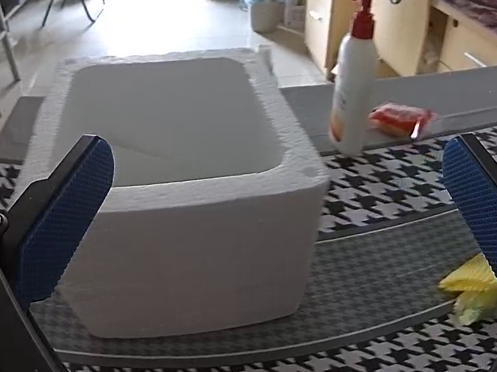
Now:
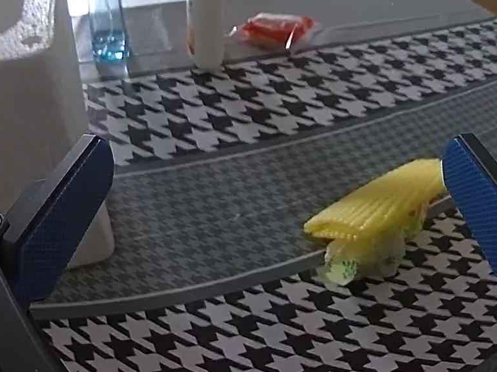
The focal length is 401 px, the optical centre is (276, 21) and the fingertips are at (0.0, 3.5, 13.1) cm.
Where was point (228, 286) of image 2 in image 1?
[386, 329]
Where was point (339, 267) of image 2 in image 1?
[469, 311]
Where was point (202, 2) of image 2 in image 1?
[355, 101]
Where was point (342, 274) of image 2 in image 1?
[469, 317]
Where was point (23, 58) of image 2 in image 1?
[311, 187]
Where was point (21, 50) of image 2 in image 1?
[308, 180]
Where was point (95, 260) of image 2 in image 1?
[281, 315]
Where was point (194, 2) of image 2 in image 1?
[348, 100]
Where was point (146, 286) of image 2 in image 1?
[324, 332]
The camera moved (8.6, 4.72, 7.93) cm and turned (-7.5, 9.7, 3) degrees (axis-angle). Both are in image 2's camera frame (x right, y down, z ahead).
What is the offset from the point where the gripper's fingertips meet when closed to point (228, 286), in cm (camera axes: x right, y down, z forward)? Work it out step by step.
Match in image 1: (386, 329)
Lens distortion: too large to triangulate
Depth ≈ 20.7 cm
Right of the camera ≈ -3.0 cm
Down from the camera ≈ 16.5 cm
Offset = (right, down, depth) − fingertips = (-3.0, 16.5, 20.7) − (0.0, 3.5, 13.1) = (-3.0, 13.0, 7.6) cm
Between the fingers? no
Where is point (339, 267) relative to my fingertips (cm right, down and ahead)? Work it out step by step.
Match in image 1: (469, 311)
Lens distortion: too large to triangulate
Depth ≈ 20.2 cm
Right of the camera ≈ 3.7 cm
Down from the camera ≈ 14.5 cm
Offset = (right, down, depth) − fingertips = (3.7, 14.5, 20.2) − (0.0, 3.5, 13.1) = (3.7, 11.0, 7.1) cm
Between the fingers? no
